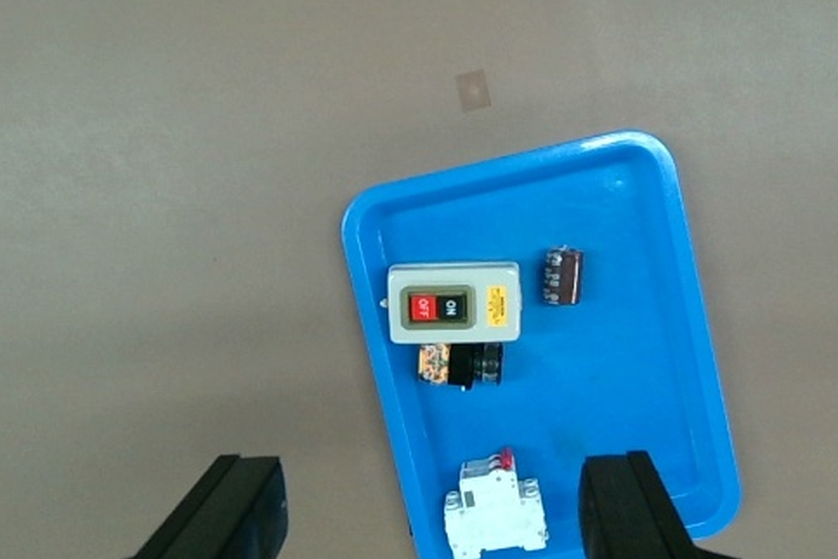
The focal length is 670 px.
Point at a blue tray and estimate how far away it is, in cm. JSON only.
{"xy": [611, 375], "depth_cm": 55.4}
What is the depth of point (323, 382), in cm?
55.9
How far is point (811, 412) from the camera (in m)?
0.555
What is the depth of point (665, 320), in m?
0.549
